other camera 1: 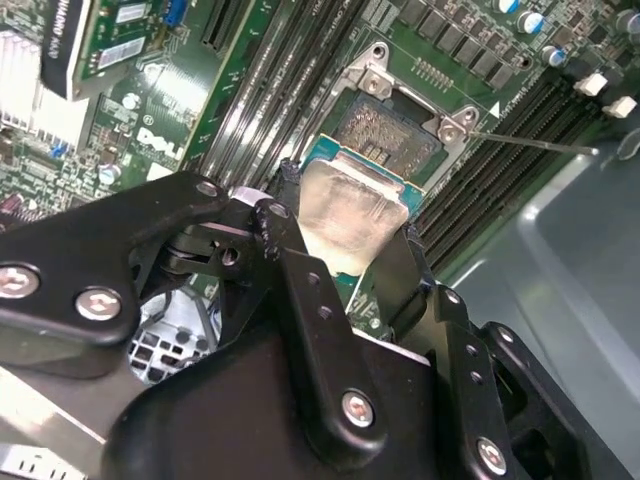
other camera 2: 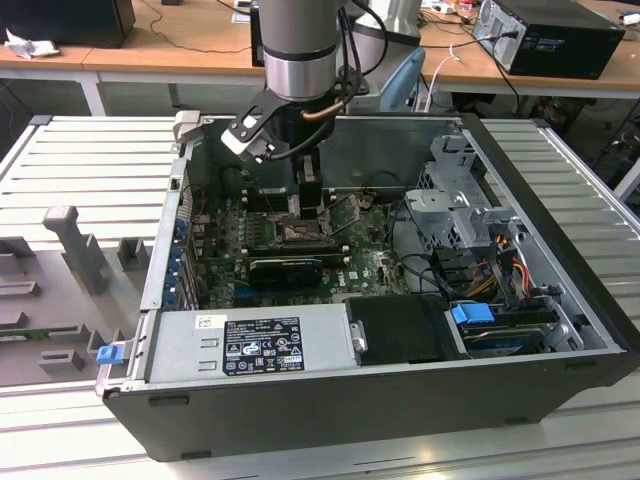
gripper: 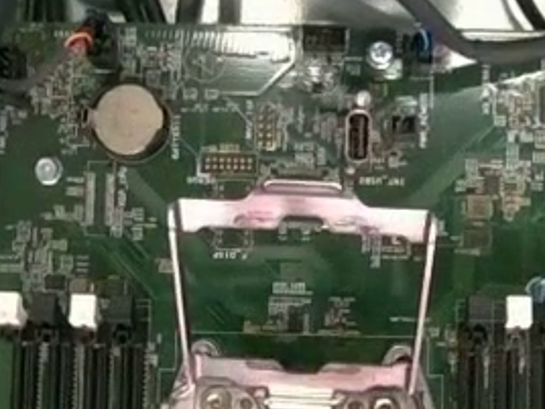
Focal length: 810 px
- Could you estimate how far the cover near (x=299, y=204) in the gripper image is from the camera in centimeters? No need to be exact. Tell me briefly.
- Somewhere near 23 cm.
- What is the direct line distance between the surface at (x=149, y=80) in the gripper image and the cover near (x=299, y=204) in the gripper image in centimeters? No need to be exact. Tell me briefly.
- Approximately 6 cm.
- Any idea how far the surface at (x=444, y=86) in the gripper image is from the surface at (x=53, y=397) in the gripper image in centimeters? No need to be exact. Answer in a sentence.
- The distance is about 14 cm.
